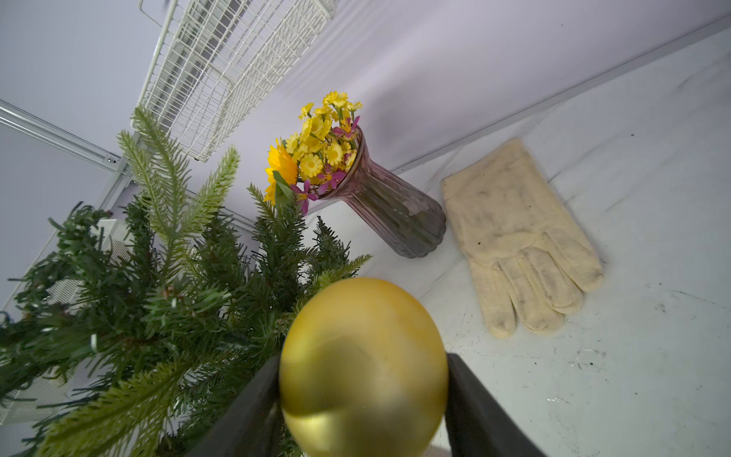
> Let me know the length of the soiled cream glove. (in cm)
23.9 centimeters
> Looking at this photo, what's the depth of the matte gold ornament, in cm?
7.8 centimeters
